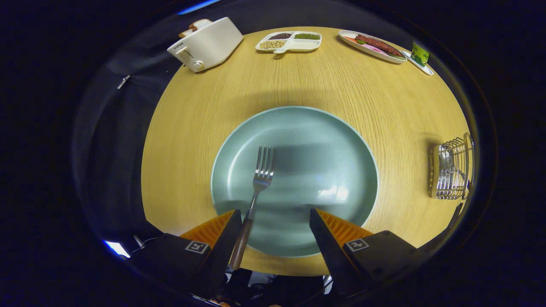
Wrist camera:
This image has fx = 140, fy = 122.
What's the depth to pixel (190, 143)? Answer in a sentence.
It's 230 millimetres away.
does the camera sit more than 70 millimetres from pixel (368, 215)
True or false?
true
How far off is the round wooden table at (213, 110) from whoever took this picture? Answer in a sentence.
It's about 231 millimetres away.
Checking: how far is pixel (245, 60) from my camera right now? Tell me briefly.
Maybe 245 millimetres.
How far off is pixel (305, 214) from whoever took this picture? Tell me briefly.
Roughly 153 millimetres.
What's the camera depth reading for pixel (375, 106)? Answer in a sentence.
It's roughly 159 millimetres from the lens.
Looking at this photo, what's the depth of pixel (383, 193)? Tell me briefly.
137 millimetres, roughly.
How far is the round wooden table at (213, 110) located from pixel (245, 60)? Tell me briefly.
About 169 millimetres.
